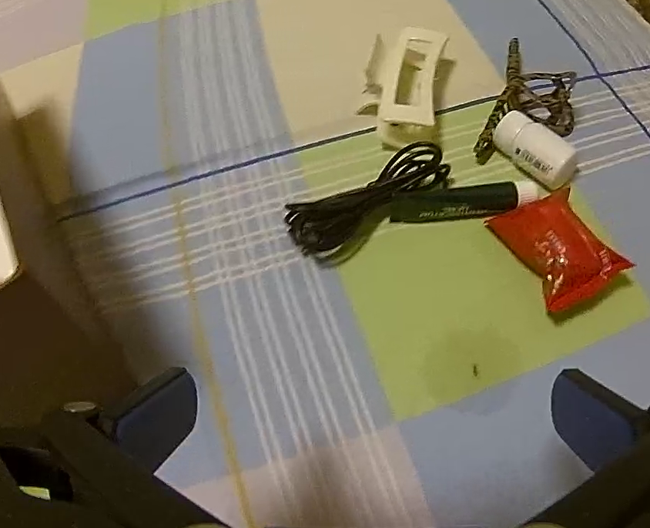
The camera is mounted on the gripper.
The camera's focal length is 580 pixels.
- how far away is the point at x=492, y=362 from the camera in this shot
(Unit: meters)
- 0.260 meters.
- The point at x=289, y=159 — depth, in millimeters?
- 333 millimeters.
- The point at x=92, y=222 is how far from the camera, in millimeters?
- 320 millimeters.
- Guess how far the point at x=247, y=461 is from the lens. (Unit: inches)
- 9.6 inches.
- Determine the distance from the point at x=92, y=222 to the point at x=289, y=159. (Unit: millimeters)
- 123 millimeters.
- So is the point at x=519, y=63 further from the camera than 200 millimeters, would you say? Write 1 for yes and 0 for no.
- 1
